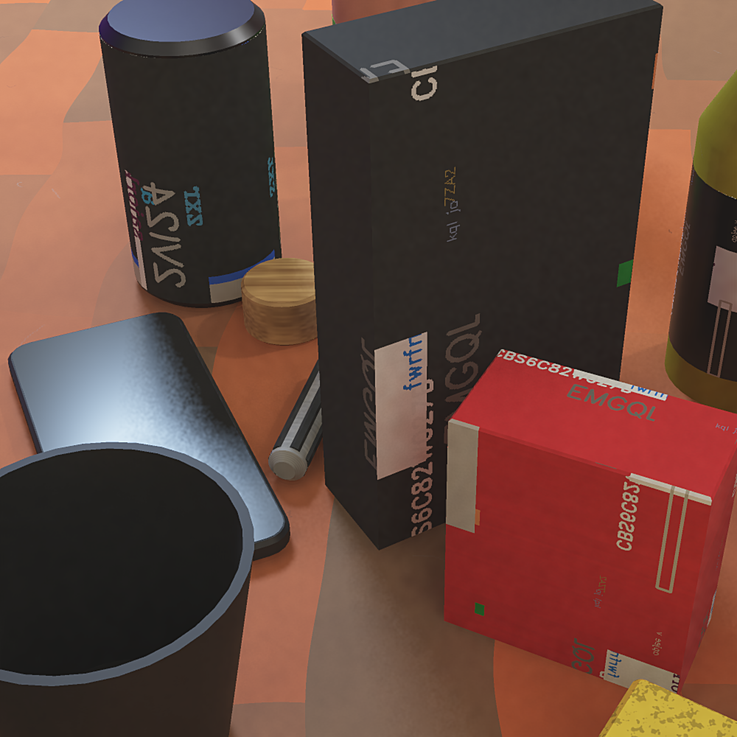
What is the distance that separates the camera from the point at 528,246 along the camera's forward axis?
1.357 ft

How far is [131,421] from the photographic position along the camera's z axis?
502 mm

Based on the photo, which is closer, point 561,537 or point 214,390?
point 561,537

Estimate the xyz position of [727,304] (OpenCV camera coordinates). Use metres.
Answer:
(0.131, -0.024, 0.486)

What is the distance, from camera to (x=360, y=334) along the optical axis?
0.41 meters

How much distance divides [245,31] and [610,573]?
260 millimetres

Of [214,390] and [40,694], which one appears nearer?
[40,694]

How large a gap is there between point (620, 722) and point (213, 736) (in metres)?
0.11

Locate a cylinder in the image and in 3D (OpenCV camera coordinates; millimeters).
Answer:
(280, 301), at (-36, -27, 540)

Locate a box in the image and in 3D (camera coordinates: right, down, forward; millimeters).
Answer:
(587, 519), at (62, 42, 374)

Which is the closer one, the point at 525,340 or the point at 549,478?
the point at 549,478

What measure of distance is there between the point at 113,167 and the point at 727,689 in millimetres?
418

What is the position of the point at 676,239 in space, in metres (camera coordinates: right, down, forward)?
(0.143, -0.059, 0.614)

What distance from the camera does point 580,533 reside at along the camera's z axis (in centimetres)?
37.9

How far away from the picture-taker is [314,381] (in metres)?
0.51

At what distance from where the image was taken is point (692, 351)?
0.51 m

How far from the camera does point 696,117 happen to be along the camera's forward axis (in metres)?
0.71

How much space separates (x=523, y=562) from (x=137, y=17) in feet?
0.89

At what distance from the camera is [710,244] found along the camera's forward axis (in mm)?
479
